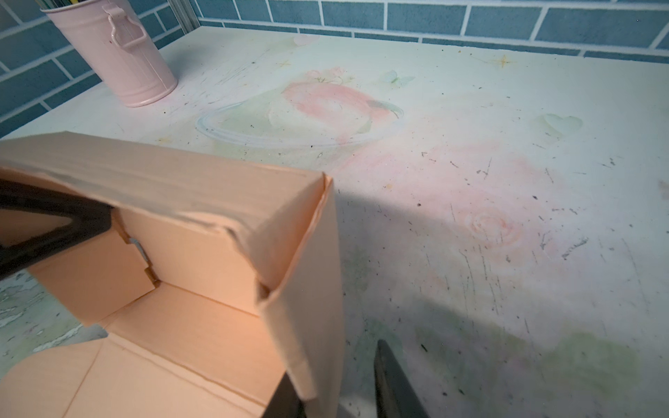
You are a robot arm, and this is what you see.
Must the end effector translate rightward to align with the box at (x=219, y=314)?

no

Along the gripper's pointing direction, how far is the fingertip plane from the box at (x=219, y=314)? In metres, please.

0.06 m

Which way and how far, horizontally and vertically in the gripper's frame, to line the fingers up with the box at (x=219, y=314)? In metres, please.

0.09 m left, 0.04 m down

